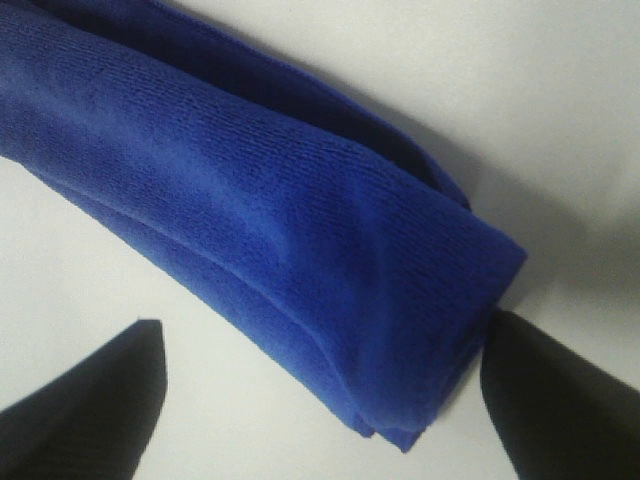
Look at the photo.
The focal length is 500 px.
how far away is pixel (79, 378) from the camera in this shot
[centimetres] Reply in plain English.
Looking through the camera, pixel (79, 378) is about 9.0 cm away.
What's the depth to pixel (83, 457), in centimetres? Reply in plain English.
Along the camera's viewing axis, pixel (83, 457) is 8.2 cm out.
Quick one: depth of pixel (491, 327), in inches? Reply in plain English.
Measured from the camera, pixel (491, 327) is 4.5 in away.
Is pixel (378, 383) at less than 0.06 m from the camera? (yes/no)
No
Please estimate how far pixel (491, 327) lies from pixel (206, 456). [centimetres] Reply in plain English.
The straight-line distance between pixel (491, 327) and pixel (206, 456) is 17.0 cm.
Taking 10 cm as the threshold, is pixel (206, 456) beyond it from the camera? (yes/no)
Yes
